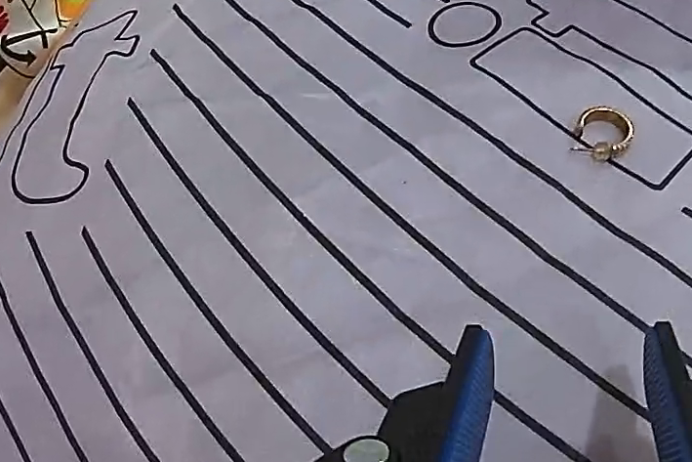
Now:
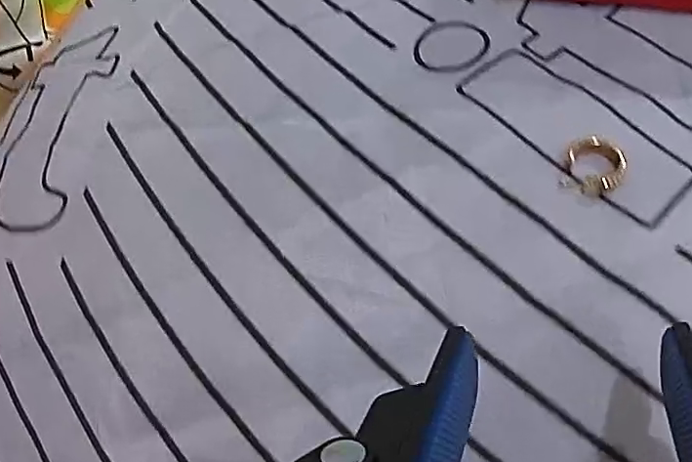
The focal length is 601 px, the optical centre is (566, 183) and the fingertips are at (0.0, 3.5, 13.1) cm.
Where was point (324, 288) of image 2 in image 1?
[346, 248]
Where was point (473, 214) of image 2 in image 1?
[490, 178]
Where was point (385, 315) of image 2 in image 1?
[406, 273]
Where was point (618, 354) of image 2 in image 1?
[629, 307]
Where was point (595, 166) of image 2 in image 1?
[604, 133]
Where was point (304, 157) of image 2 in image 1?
[324, 127]
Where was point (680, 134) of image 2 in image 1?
[685, 104]
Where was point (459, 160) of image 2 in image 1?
[475, 128]
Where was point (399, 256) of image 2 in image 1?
[419, 218]
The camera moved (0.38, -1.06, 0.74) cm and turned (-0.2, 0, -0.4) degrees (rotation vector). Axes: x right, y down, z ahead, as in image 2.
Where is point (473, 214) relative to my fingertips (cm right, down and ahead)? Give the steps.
Same point in image 1: (490, 178)
Lens distortion: small
Without the rotation = (490, 178) rotated by (0.2, 0, 0.4) degrees = (490, 175)
Disparity in y = 175 − 214 = -39 px
Pixels from centre = 175 − 183 = -8 px
Depth = (focal length × move down − pixels from centre × move ahead) / disparity = (601 × (-1.06) − (-8) × 0.74) / (-39) = (-637.06 − (-5.92)) / (-39) = -631.14 / (-39) = 16.2 cm
Right of the camera = (x − centre x) × depth / focal length = (473 − 566) × 16.2 / 601 = -2.5 cm
Down from the camera = (y − centre y) × depth / focal length = (214 − 183) × 16.2 / 601 = 0.8 cm
From the fingertips = (right, down, depth) − fingertips = (-2.5, 0.8, 16.2) − (0.0, 3.5, 13.1) = (-2.5, -2.7, 3.1) cm
Would the fingertips close on that exact spot? no
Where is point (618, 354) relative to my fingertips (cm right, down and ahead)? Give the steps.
Same point in image 1: (629, 307)
Lens distortion: small
Without the rotation = (629, 307) rotated by (0.2, 0, 0.4) degrees = (628, 305)
Disparity in y = 305 − 354 = -49 px
Pixels from centre = 305 − 183 = 122 px
Depth = (focal length × move down − pixels from centre × move ahead) / disparity = (601 × (-1.06) − 122 × 0.74) / (-49) = (-637.06 − 90.28) / (-49) = -727.34 / (-49) = 14.8 cm
Right of the camera = (x − centre x) × depth / focal length = (618 − 566) × 14.8 / 601 = 1.3 cm
Down from the camera = (y − centre y) × depth / focal length = (354 − 183) × 14.8 / 601 = 4.2 cm
From the fingertips = (right, down, depth) − fingertips = (1.3, 4.2, 14.8) − (0.0, 3.5, 13.1) = (1.3, 0.7, 1.7) cm
Would the fingertips close on that exact spot? maybe
